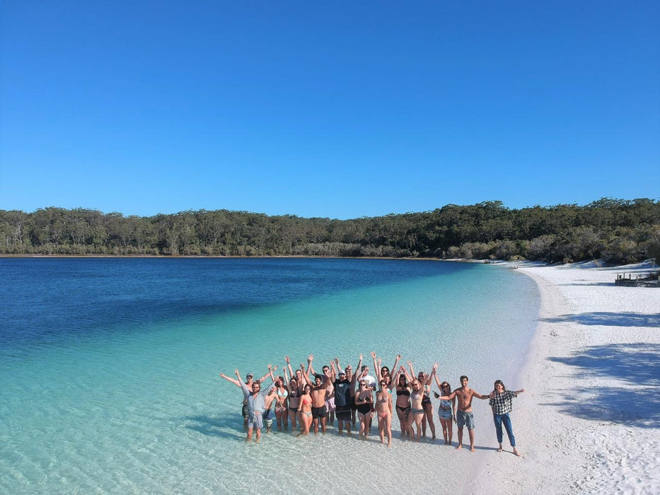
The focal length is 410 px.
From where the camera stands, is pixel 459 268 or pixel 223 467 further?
pixel 459 268

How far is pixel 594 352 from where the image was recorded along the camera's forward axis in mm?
12945

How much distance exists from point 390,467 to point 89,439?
5.88 m

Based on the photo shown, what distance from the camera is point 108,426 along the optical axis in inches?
342

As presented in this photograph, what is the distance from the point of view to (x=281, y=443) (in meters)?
7.77

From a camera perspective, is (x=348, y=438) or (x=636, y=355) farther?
(x=636, y=355)

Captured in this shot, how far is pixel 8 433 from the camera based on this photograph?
330 inches

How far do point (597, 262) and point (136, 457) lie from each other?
2193 inches

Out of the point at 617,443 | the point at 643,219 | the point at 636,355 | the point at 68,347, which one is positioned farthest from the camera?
the point at 643,219

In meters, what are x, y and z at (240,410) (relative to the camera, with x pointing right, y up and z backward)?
(-2.06, -3.76, -9.49)

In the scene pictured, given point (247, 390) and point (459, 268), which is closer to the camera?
point (247, 390)

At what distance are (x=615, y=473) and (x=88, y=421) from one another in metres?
9.88

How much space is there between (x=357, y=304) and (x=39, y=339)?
1767cm

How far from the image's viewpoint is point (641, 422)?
7648 millimetres

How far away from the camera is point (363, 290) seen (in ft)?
123

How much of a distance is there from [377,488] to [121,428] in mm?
5576

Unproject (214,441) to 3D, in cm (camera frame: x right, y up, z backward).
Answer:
(-223, -376, -796)

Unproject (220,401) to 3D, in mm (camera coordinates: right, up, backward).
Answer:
(-2679, -3760, -10055)

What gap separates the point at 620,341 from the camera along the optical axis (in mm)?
14039

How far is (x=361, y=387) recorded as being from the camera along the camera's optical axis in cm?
788

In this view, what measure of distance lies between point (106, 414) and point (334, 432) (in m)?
5.29

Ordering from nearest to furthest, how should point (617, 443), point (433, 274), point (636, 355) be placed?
point (617, 443) → point (636, 355) → point (433, 274)

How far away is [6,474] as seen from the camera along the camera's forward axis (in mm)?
6855
